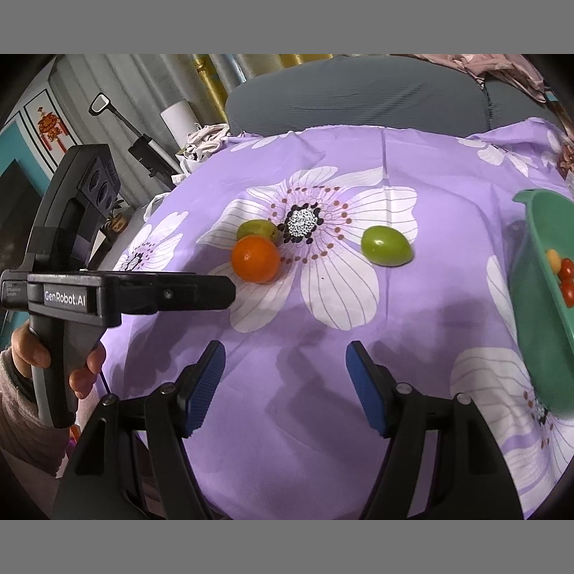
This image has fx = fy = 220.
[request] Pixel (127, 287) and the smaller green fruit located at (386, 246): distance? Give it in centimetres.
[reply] about 17.2cm
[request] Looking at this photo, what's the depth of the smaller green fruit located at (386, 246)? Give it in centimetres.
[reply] about 16.3cm
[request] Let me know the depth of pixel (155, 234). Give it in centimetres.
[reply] about 35.9cm
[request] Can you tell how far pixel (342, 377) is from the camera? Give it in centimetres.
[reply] about 13.8cm
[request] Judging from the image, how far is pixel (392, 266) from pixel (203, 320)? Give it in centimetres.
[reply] about 17.6cm
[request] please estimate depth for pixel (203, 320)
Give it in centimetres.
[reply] about 19.5cm
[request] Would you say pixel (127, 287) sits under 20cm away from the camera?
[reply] yes
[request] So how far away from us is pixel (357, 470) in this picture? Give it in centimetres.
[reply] about 9.0cm
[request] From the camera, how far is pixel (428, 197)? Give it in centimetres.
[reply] about 17.0cm
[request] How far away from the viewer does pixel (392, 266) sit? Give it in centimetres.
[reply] about 17.3cm
